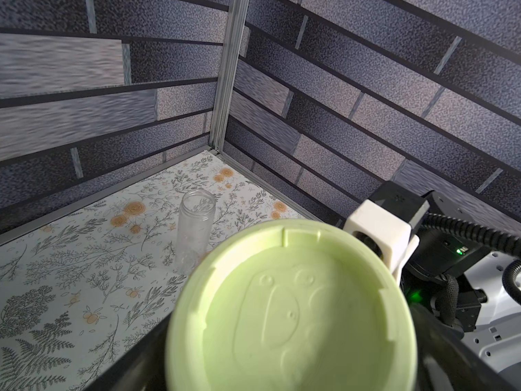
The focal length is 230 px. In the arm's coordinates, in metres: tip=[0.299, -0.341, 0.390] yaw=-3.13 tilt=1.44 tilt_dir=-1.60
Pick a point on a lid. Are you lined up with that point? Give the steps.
Lid: at (293, 311)
Where the gripper would land if it went straight down: (295, 314)
Error right in the picture ≈ -0.006 m
Error up in the picture ≈ -0.008 m
Picture right, in the arm's axes = (cos(yaw), sin(yaw)) = (cos(-3.13), sin(-3.13)) = (-1.000, -0.012)
Picture up, in the arm's axes = (-sin(yaw), cos(yaw)) = (0.012, -1.000)
Move = error right * picture right + error up * picture up = -0.006 * (-1.000, -0.012) + (-0.008) * (0.012, -1.000) = (0.006, 0.008) m
Goal = tip + move = (0.299, -0.341) + (0.006, 0.008) = (0.305, -0.333) m
Length of the move = sqrt(0.006^2 + 0.008^2) = 0.010 m
Lined up (within 0.02 m)? 0.010 < 0.02, so yes
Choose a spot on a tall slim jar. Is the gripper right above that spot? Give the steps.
Tall slim jar: at (195, 227)
Where the gripper would land if it went straight down: (295, 314)
Error right in the picture ≈ -0.100 m
Error up in the picture ≈ 0.226 m
Picture right, in the arm's axes = (cos(yaw), sin(yaw)) = (cos(-3.13), sin(-3.13)) = (-1.000, -0.012)
Picture up, in the arm's axes = (-sin(yaw), cos(yaw)) = (0.012, -1.000)
Move = error right * picture right + error up * picture up = -0.100 * (-1.000, -0.012) + 0.226 * (0.012, -1.000) = (0.103, -0.225) m
Goal = tip + move = (0.299, -0.341) + (0.103, -0.225) = (0.402, -0.566) m
Length of the move = sqrt(0.103^2 + (-0.225)^2) = 0.247 m
Lined up (within 0.02 m)? 0.247 >= 0.02, so no
